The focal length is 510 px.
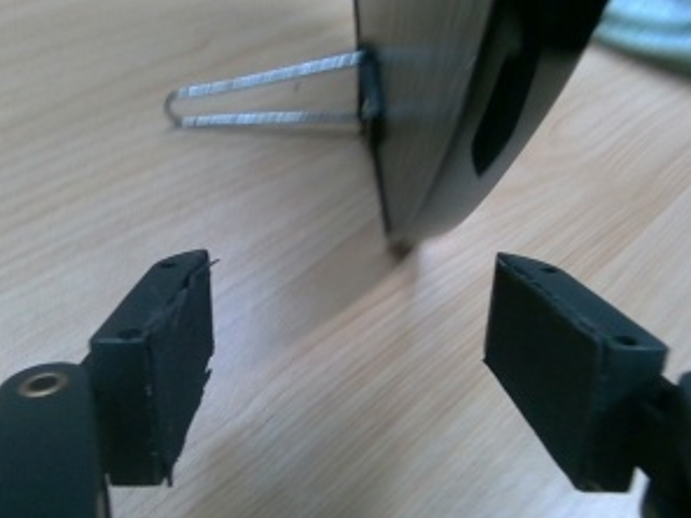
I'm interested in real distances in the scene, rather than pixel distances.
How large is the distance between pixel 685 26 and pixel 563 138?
10.4 cm

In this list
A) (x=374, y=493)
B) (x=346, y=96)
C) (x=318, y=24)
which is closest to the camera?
(x=374, y=493)

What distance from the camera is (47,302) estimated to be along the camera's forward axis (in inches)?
5.13

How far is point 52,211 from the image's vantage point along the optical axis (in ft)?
0.486

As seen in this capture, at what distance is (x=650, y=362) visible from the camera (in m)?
0.070

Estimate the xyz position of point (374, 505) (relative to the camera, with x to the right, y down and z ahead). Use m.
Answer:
(0.006, 0.056, 0.115)

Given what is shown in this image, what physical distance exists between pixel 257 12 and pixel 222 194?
12.1 cm

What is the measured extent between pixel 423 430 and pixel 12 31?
0.222 meters

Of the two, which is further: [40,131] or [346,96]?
[346,96]

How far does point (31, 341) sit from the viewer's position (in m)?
0.123

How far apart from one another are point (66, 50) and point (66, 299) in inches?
4.84

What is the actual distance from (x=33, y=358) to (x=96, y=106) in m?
0.102

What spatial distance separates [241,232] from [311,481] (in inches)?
2.99

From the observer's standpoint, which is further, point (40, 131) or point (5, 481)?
point (40, 131)

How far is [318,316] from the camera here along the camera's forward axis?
143mm

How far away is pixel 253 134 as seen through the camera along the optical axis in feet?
0.605

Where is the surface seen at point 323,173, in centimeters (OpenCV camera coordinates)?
(-0.8, -3.0, 17.7)

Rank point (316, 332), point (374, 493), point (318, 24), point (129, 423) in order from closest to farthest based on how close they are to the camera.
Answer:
point (129, 423), point (374, 493), point (316, 332), point (318, 24)

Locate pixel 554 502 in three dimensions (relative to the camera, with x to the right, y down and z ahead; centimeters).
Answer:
(4.9, 5.7, 12.3)

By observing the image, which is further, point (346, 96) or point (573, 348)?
point (346, 96)

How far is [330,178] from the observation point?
0.177m

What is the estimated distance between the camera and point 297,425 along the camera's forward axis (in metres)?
0.123

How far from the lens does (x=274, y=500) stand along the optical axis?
11.2 centimetres
